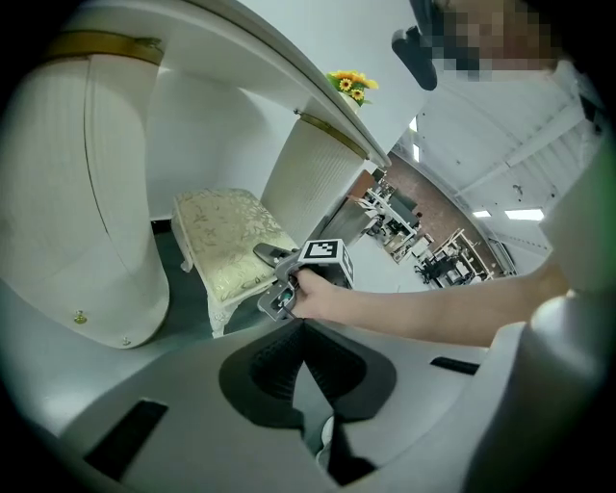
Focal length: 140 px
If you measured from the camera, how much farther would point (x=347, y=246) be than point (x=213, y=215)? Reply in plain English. About 130.6cm further away.
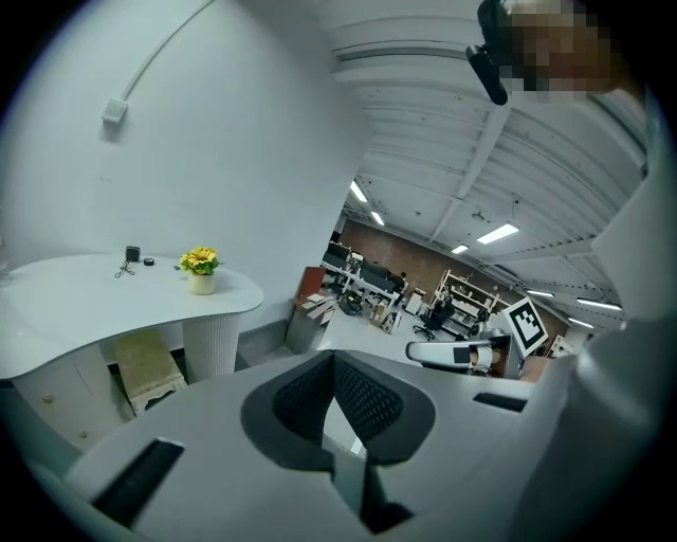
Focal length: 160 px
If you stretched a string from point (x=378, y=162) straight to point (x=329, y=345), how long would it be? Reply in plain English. Estimated: 300.8cm.
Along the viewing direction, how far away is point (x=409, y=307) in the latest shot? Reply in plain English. 535.3cm from the camera.
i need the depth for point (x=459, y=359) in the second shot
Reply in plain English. About 14.4cm.
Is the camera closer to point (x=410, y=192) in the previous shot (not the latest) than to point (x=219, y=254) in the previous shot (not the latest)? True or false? false
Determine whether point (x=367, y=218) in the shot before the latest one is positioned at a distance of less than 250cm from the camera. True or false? true
